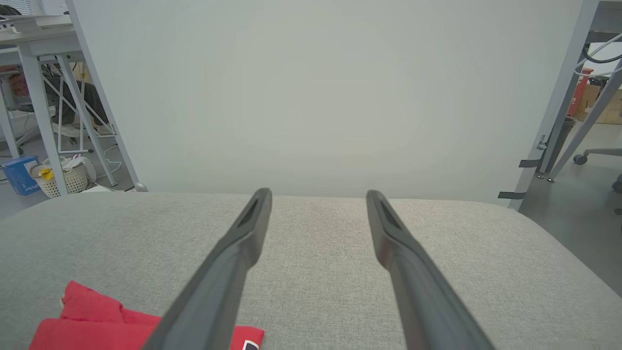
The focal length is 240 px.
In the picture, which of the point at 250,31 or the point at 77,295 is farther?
the point at 250,31

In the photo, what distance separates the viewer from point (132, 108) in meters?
0.604

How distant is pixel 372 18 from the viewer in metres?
0.442

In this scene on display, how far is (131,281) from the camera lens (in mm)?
293

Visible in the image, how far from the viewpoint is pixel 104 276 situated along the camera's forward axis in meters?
0.297

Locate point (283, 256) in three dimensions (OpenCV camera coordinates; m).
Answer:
(-0.035, 0.110, 0.312)

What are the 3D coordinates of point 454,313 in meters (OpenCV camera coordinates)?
(0.035, 0.034, 0.056)

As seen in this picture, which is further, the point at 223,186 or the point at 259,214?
the point at 223,186

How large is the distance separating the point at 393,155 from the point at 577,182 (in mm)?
1549

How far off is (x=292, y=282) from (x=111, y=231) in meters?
0.318

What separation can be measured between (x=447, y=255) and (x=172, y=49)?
658 millimetres

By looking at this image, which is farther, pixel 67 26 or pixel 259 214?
pixel 67 26

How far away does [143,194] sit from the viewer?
484mm

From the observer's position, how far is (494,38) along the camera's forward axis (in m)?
0.428

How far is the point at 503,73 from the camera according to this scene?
45.2 cm

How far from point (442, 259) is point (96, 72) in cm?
83.6

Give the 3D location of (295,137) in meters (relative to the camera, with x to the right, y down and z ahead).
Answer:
(-0.036, -0.084, 0.569)

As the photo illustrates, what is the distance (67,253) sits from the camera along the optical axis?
1.081 feet

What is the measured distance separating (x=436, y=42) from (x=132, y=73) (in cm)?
67.7

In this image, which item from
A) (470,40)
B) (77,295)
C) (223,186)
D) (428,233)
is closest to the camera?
(77,295)

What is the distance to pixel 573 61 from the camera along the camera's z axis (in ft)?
1.407

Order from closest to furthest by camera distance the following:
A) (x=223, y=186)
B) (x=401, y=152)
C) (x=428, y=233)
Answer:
(x=428, y=233)
(x=401, y=152)
(x=223, y=186)

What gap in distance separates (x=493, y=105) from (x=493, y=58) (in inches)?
3.69
